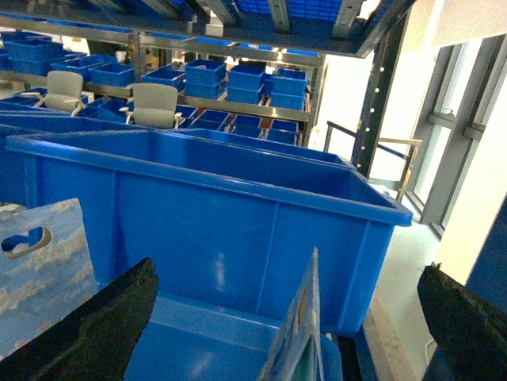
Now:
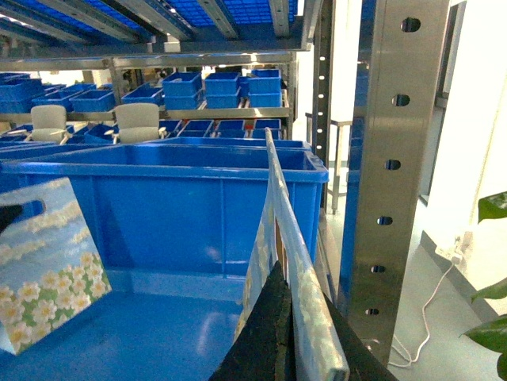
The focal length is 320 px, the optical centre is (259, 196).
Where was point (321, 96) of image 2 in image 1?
[372, 110]
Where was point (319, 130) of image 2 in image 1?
[363, 147]
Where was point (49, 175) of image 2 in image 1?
[59, 160]
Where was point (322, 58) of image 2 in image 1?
[382, 69]
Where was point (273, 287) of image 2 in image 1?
on the gripper
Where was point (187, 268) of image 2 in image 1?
[213, 299]
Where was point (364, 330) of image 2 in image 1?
out of view
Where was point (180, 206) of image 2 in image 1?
[219, 225]
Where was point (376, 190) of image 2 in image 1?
out of view
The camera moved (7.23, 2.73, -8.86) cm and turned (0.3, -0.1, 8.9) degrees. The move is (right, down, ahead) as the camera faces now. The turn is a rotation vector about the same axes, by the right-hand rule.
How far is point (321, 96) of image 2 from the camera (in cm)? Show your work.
Match in image 1: (372, 110)
Lens distortion: small
With the camera's turn undone = (372, 110) rotated by (-0.3, 0.1, -8.9) degrees = (358, 95)
Disparity in x = 358 - 321 = 37 px
Pixels from centre = 358 - 259 = 99 px
Depth = (focal length × move right - pixels from centre × move ahead) / disparity = (320 × 7.23 - 99 × (-8.86)) / 37 = (2313.6 - (-877.14)) / 37 = 3190.74 / 37 = 86.2 cm
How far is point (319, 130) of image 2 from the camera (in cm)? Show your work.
Match in image 1: (363, 147)
Lens distortion: small
With the camera's turn undone = (363, 147) rotated by (-0.3, 0.1, -8.9) degrees = (355, 133)
Disparity in x = 355 - 319 = 36 px
Pixels from centre = 355 - 259 = 96 px
Depth = (focal length × move right - pixels from centre × move ahead) / disparity = (320 × 7.23 - 96 × (-8.86)) / 36 = (2313.6 - (-850.56)) / 36 = 3164.16 / 36 = 87.9 cm
